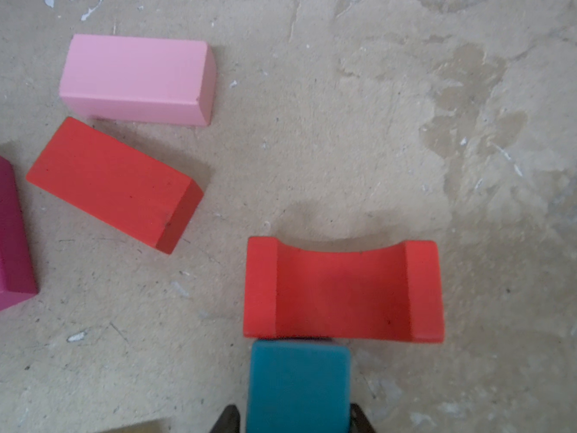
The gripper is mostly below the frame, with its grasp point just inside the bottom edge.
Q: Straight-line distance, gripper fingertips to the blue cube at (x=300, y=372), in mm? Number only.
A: 22
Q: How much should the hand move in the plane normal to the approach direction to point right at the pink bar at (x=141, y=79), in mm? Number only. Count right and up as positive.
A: -59, 94
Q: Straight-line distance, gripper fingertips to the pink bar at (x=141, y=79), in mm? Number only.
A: 136
